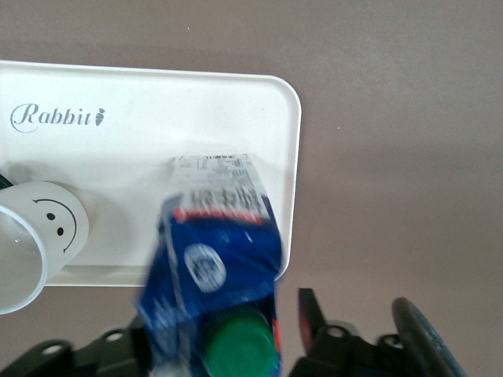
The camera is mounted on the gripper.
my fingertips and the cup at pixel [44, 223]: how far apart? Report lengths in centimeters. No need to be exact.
Approx. 18 centimetres.

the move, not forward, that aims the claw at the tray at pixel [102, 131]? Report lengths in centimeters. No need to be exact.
13 centimetres left / 10 centimetres up.

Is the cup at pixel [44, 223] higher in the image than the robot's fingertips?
Yes.

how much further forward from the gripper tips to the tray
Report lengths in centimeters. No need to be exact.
Approx. 14 centimetres.

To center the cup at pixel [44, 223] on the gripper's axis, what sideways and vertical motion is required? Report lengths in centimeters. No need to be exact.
16 centimetres left / 2 centimetres up.

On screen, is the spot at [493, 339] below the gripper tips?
Yes.

